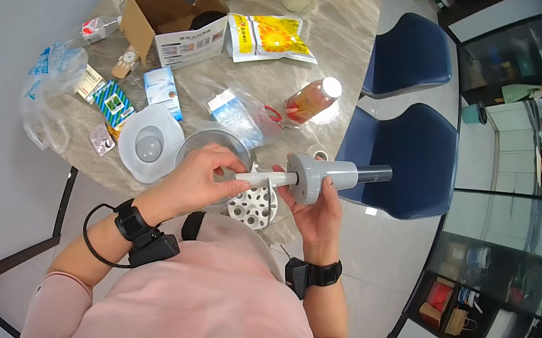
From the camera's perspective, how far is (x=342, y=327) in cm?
34.9

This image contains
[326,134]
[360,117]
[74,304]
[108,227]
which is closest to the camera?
[74,304]

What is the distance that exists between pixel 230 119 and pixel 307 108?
17.6 centimetres

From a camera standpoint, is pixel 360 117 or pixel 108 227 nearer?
pixel 108 227

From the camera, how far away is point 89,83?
0.460m

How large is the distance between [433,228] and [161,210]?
2.263 m

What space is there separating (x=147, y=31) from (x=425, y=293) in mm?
2447

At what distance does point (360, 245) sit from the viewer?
1.598m

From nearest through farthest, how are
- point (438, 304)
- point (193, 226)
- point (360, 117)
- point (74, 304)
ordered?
1. point (74, 304)
2. point (193, 226)
3. point (360, 117)
4. point (438, 304)

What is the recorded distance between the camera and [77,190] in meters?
1.032

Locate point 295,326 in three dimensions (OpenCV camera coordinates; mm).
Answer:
(38, 197, 260)

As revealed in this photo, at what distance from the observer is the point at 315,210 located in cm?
38.0

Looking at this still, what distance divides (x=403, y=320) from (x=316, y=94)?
7.136 feet

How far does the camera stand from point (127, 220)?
25.2 centimetres

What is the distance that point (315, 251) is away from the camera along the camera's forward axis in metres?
0.363

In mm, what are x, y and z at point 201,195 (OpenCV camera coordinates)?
(-81, 31, 275)

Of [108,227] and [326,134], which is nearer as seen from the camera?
[108,227]

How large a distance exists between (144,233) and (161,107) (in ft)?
1.101

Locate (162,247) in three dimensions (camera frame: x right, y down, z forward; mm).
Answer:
(-135, 98, 272)

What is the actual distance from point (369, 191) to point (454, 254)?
1.461 metres

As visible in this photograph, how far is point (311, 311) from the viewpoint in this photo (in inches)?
13.76

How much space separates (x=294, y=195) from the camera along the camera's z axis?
0.377 meters

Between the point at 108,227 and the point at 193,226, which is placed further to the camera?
the point at 193,226
